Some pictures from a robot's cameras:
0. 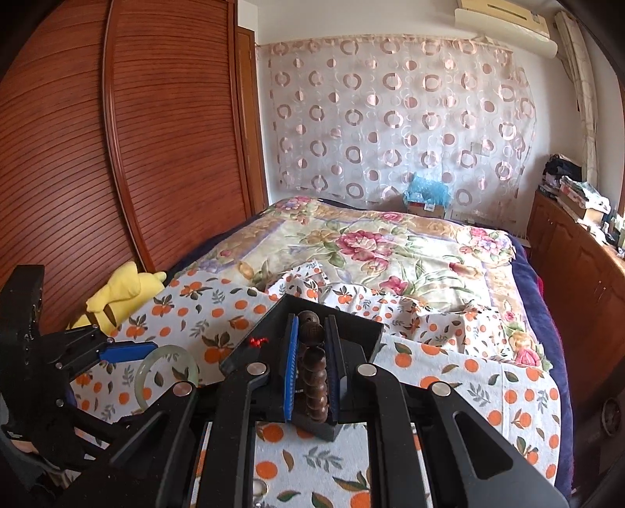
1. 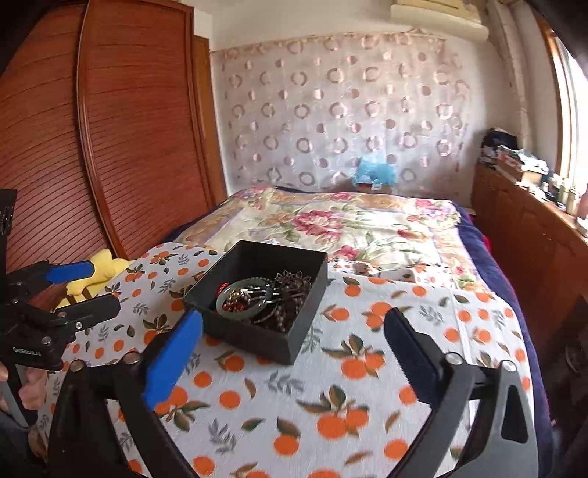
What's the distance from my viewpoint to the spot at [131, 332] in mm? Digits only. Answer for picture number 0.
315
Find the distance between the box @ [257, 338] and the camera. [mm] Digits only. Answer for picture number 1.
195
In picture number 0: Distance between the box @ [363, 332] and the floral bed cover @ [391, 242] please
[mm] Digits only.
896
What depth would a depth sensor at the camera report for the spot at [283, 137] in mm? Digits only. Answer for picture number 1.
1925
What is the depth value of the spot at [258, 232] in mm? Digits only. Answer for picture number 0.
1120
